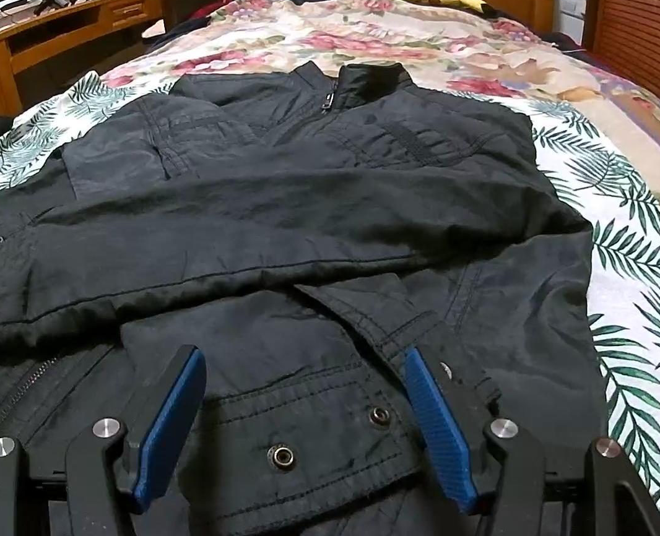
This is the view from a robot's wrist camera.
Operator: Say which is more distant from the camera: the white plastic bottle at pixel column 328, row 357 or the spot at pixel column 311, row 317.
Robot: This photo doesn't show any white plastic bottle.
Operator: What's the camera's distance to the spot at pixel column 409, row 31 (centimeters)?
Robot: 98.0 cm
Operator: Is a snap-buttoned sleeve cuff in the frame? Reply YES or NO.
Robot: YES
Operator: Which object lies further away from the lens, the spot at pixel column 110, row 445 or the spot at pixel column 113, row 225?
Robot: the spot at pixel column 113, row 225
